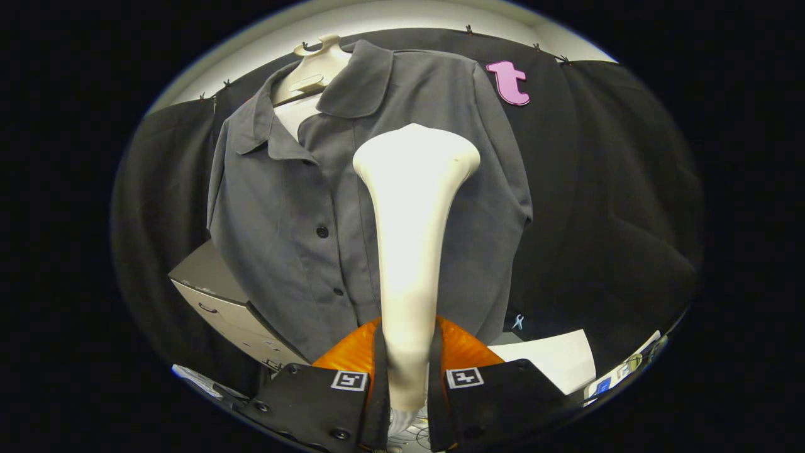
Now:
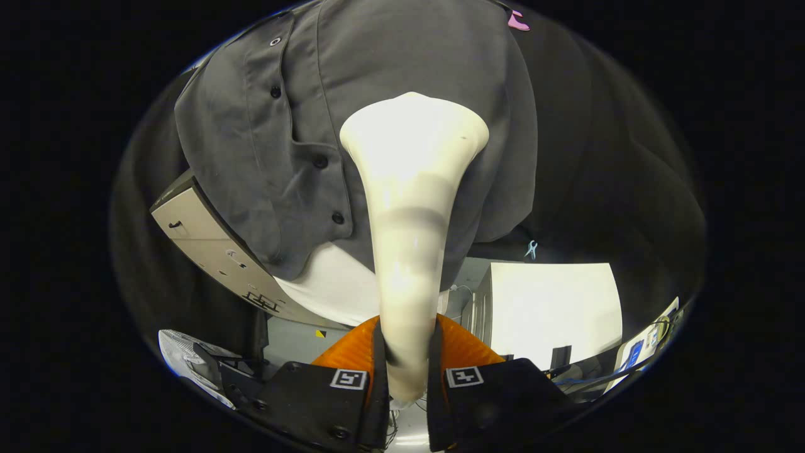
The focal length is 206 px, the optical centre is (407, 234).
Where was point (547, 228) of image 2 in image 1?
[530, 306]
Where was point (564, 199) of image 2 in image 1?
[545, 279]
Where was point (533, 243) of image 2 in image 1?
[520, 316]
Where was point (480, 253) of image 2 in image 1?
hidden
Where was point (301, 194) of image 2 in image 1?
hidden
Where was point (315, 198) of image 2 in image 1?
hidden
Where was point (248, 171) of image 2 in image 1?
[313, 320]
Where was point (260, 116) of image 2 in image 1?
[326, 295]
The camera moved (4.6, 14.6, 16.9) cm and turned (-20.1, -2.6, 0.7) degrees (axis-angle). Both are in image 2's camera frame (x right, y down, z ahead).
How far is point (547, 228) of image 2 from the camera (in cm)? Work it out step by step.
Match in image 1: (530, 306)
Lens distortion: too large to triangulate
Depth ≈ 99.2 cm
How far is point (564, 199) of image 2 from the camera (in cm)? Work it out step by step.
Match in image 1: (545, 279)
Lens distortion: too large to triangulate
Depth ≈ 81.3 cm
